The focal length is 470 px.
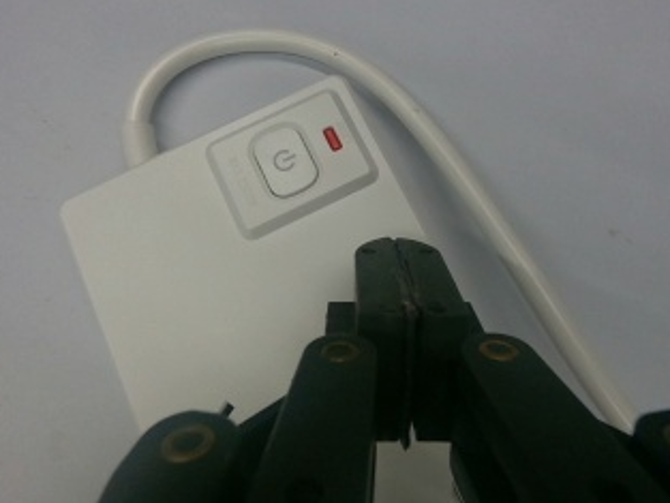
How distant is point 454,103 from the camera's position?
14.7 cm

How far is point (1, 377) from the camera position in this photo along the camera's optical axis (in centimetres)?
14.4

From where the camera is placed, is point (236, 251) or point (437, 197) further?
point (437, 197)

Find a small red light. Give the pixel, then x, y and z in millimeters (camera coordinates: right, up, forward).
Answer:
(335, 138), at (0, 29, 121)

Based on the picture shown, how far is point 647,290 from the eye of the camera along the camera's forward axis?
133 millimetres

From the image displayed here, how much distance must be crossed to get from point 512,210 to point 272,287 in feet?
0.250

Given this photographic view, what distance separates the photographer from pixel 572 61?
0.146 meters

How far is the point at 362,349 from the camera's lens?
0.071 m

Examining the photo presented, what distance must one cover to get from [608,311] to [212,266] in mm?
113

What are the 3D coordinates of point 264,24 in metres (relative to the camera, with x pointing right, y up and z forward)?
(-0.024, 0.077, 0.157)

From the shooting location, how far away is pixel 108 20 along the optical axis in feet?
0.533

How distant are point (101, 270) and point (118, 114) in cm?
6.2

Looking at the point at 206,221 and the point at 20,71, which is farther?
the point at 20,71

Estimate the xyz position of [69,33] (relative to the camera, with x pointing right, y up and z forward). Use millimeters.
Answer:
(-92, 76, 163)

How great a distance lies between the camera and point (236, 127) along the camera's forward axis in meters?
0.126

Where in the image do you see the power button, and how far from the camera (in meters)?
(281, 163), 0.120 meters

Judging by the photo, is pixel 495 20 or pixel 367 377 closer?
pixel 367 377

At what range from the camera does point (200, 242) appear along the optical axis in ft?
0.396

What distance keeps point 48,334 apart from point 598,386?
0.155 m
